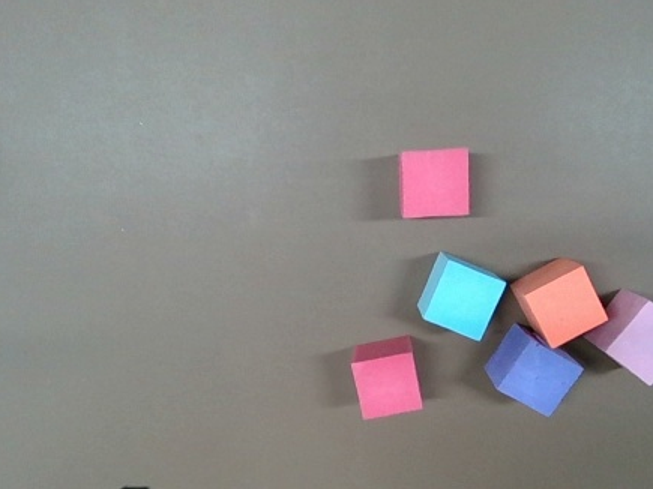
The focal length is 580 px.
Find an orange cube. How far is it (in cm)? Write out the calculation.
Location: (557, 296)
Edges: (541, 267), (578, 335)
Span in the image = √((578 - 541)² + (335 - 267)²) = 77 px
Actual span ≈ 7.7 cm
Distance from the camera = focal length · actual span / span in the image = 580 · 7.7 / 77 = 58.0 cm
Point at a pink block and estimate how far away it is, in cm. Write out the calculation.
Location: (383, 365)
Edges: (379, 342), (392, 414)
Span in the image = √((392 - 379)² + (414 - 342)²) = 73 px
Actual span ≈ 7.4 cm
Distance from the camera = focal length · actual span / span in the image = 580 · 7.4 / 73 = 58.8 cm
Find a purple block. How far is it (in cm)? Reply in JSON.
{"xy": [641, 335], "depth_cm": 54.7}
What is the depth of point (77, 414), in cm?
63.6
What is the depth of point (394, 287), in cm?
60.4
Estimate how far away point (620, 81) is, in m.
0.56
